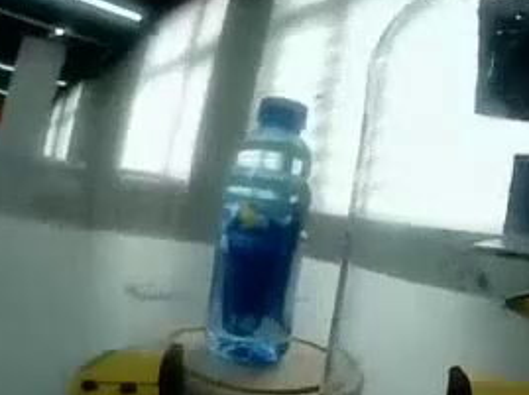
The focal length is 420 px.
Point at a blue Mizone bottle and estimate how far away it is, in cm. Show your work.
Location: (258, 236)
Opposite edges: (220, 224), (304, 237)
Size in pixels = √((304 - 220)² + (237 - 224)²) = 85 px
Actual size ≈ 6.5 cm
Depth = focal length · actual size / size in pixels = 420 · 6.5 / 85 = 32.1 cm
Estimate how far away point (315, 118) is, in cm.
219.3
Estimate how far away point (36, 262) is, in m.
0.514
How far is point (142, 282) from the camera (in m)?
0.582
